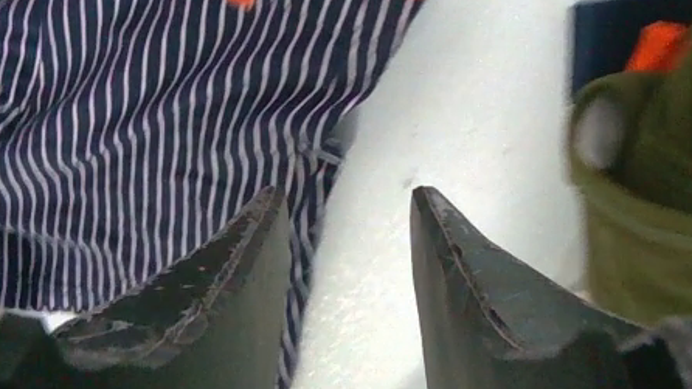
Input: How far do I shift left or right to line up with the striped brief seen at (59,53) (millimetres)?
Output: 115 millimetres to the left
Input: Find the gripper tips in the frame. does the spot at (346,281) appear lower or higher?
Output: Lower
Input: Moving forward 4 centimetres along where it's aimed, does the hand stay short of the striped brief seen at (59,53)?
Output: Yes
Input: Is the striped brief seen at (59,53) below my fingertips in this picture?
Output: No
